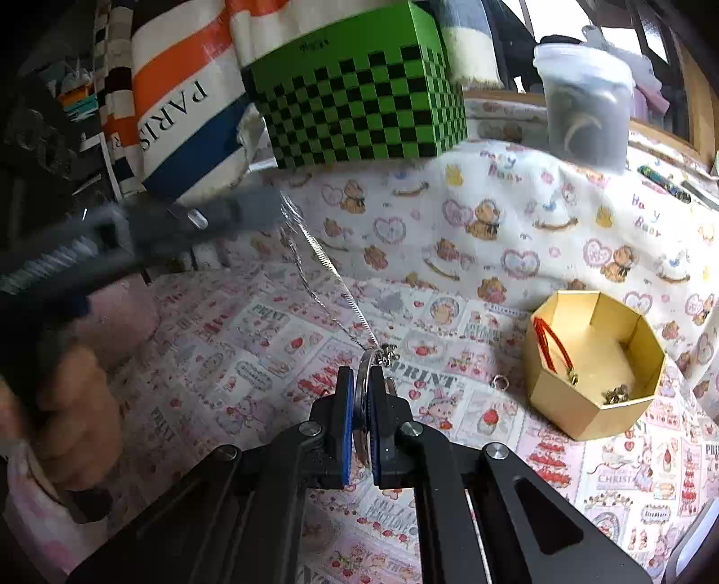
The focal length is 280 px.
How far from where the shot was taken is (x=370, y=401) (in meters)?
0.095

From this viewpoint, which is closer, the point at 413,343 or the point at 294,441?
the point at 294,441

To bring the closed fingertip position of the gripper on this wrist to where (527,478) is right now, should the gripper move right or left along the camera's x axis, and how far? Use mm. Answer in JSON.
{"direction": "right", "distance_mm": 44}

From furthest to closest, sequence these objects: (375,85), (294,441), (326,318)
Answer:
(326,318)
(375,85)
(294,441)

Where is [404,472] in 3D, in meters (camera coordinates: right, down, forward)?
(0.012, 0.047, 0.066)

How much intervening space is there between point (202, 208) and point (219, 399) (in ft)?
0.574

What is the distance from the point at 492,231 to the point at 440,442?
0.630ft

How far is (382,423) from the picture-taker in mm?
82

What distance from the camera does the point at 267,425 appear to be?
0.593 feet

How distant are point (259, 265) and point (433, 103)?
0.327m

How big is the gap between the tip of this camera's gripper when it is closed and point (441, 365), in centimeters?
9.8

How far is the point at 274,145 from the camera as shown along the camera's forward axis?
9.49 inches

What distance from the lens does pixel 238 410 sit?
192 millimetres

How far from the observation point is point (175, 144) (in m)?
0.264

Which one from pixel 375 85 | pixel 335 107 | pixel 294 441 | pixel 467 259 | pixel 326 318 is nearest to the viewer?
pixel 294 441

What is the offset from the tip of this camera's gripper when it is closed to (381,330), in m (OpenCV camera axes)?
(0.018, -0.012, 0.117)

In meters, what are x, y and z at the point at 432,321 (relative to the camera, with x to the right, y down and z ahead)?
(0.066, 0.017, 0.244)

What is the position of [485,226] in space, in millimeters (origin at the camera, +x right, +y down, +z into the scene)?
(106, -64, 209)

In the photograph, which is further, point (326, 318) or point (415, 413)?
point (326, 318)

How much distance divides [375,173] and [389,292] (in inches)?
4.76

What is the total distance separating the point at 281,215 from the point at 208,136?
29.4 centimetres

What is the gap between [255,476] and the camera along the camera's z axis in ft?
0.201

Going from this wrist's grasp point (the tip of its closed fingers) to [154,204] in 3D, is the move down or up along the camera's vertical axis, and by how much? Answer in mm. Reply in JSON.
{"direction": "up", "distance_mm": 66}

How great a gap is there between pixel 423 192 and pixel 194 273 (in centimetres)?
43.3

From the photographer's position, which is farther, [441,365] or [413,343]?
[413,343]

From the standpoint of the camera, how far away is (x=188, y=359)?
25.1cm

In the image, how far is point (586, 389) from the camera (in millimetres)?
147
